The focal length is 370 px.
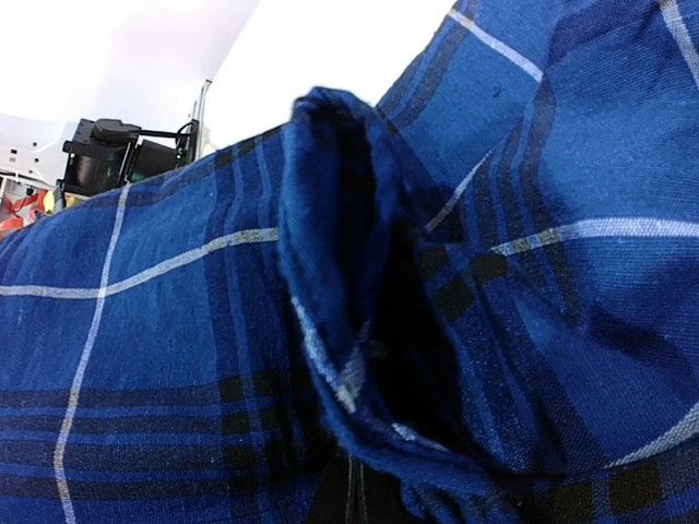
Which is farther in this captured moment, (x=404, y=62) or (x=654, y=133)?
(x=404, y=62)

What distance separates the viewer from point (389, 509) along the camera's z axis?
2.35 inches

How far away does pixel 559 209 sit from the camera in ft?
0.252

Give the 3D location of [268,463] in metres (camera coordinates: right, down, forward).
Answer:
(-0.022, 0.054, 0.088)

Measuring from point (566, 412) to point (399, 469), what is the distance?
0.036 meters

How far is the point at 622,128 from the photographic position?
2.65 inches

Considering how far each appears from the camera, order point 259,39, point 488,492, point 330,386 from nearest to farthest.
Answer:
point 488,492 → point 330,386 → point 259,39

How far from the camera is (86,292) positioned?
0.421 ft

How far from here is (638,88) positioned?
6.4 centimetres

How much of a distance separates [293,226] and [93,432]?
0.303 feet

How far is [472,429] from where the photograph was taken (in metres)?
0.070

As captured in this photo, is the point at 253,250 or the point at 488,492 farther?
the point at 253,250

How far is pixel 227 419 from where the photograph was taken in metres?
0.090

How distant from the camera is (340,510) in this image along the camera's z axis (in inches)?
2.45

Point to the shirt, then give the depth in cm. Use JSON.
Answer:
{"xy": [165, 361], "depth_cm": 10.2}

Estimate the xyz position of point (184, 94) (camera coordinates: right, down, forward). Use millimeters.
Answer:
(-281, -280, 541)

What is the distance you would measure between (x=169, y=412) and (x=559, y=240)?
112mm
